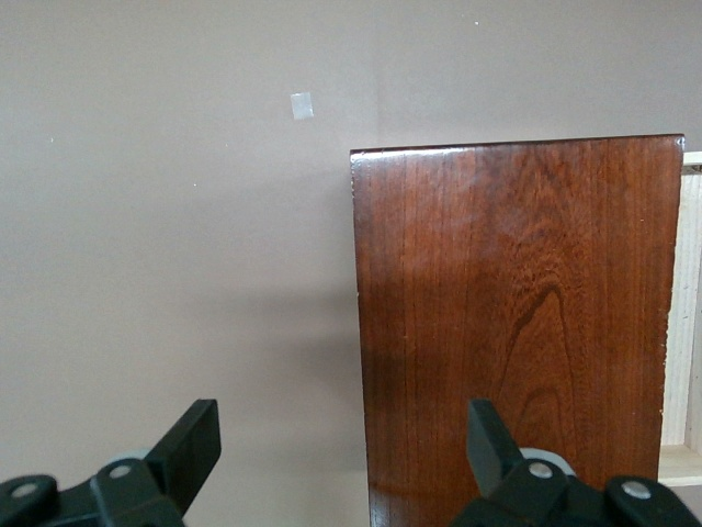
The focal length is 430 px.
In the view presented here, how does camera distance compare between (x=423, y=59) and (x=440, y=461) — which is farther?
(x=423, y=59)

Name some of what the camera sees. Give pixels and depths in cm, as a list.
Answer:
- dark reddish-brown wooden box (514, 318): 34.4 cm

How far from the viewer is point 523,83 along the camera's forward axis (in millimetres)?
513

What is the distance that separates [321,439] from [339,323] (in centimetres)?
17.3

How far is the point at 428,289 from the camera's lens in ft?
1.11

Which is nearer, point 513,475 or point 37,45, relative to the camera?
point 513,475

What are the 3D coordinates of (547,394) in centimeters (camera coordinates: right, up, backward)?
(16.2, -10.6, -35.5)

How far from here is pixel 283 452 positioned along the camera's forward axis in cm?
60.1

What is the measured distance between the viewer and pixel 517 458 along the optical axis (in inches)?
4.49

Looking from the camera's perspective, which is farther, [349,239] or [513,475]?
[349,239]

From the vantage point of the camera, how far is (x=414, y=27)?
0.50m

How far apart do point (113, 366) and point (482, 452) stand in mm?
587

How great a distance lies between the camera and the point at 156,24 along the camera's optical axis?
50.3 centimetres

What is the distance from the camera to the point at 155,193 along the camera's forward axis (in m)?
0.54

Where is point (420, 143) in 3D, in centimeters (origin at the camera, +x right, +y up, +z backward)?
(8.2, 15.5, -52.5)

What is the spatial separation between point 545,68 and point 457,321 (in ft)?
1.18

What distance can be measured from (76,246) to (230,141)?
0.25 meters

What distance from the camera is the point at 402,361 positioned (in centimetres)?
34.9
